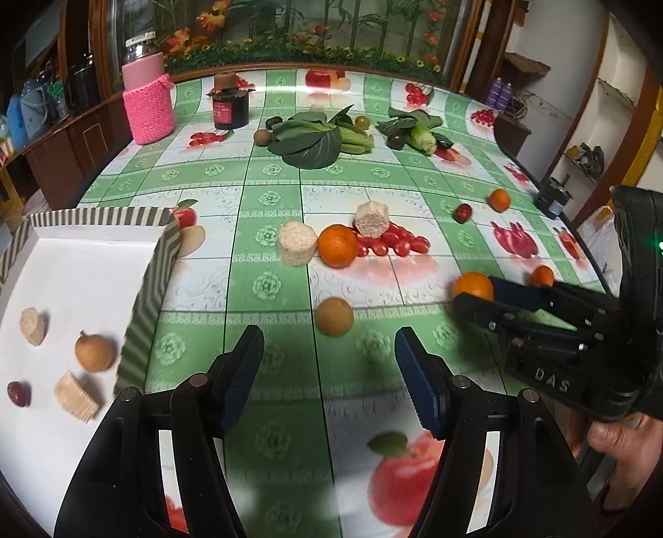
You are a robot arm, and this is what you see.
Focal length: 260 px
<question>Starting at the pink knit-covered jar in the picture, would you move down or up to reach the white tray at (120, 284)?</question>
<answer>Down.</answer>
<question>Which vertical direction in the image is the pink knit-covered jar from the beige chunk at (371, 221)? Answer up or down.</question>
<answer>Up.</answer>
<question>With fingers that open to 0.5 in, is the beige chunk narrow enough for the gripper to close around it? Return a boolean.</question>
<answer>False</answer>
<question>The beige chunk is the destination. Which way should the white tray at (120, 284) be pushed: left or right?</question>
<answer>Right.</answer>
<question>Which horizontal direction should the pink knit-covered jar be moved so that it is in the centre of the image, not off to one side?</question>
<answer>Right.</answer>
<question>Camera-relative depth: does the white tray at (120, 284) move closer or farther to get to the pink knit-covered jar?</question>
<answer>Farther.</answer>
